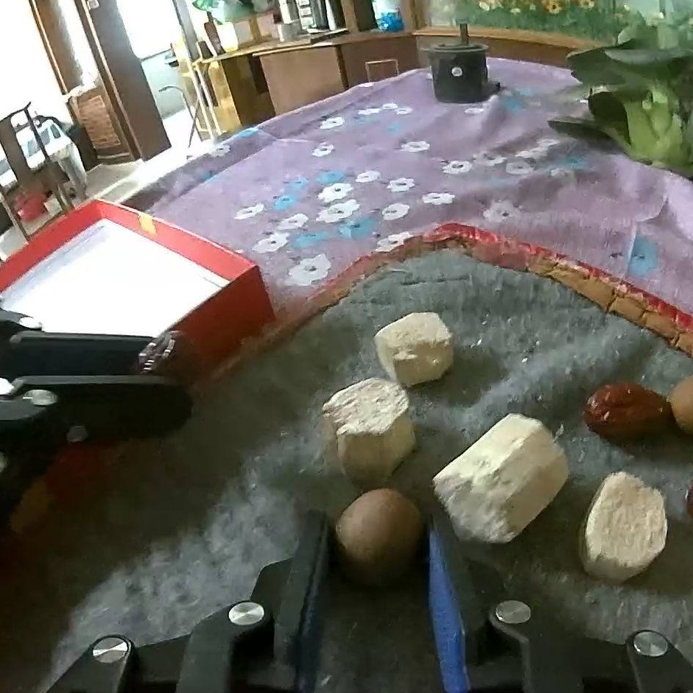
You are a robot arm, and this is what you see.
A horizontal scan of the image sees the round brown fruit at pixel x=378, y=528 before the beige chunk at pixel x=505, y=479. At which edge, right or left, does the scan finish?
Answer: Right.
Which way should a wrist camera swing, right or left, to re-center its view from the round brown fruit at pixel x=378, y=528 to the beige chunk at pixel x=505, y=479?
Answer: Right.
